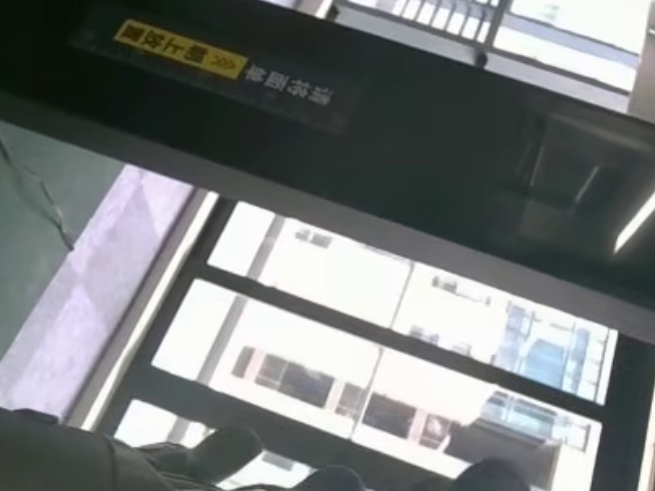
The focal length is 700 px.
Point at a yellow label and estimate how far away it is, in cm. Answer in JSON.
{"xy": [150, 39], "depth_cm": 48.7}
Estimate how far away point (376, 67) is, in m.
0.486
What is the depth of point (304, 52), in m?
0.488
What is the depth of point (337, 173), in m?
0.448
